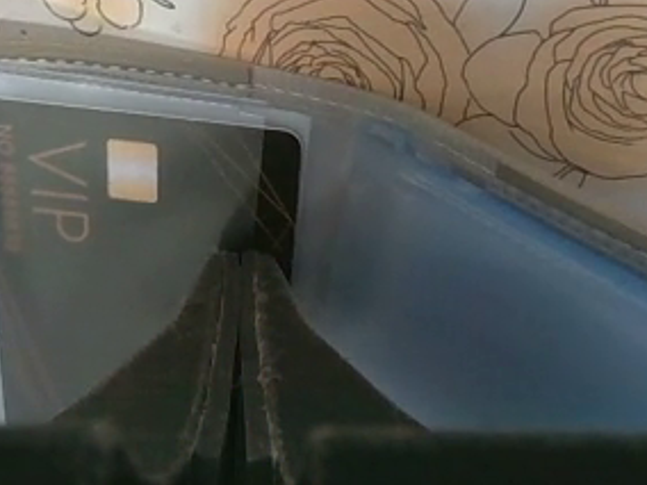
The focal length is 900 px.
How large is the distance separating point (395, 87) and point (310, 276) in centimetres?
3.7

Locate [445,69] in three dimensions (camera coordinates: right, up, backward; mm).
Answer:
(18, 25, -130)

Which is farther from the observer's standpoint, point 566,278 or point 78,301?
point 78,301

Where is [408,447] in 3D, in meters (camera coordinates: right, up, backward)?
(0.003, -0.008, -0.035)

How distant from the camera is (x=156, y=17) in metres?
0.139

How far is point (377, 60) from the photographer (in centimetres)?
13.3

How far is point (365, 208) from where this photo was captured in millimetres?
143

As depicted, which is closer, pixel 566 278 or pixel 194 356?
pixel 194 356

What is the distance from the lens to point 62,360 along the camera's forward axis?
0.166 metres

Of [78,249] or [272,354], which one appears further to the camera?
[78,249]

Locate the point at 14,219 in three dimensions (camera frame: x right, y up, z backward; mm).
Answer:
(-53, 4, -151)

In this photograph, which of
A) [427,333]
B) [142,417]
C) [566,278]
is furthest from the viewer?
[427,333]

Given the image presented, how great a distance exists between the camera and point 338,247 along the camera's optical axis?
0.149 m

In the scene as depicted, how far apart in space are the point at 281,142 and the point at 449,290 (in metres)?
0.035

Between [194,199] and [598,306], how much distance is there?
6.4cm

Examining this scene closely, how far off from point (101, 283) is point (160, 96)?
3.8 cm

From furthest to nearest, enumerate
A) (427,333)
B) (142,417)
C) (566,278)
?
(427,333) → (566,278) → (142,417)

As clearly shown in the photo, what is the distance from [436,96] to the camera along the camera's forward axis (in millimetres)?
133

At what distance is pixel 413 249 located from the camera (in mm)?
143

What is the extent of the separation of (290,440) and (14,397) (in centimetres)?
10.9

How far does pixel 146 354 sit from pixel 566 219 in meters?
0.065

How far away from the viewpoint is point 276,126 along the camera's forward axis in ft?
0.455

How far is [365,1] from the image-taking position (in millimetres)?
128
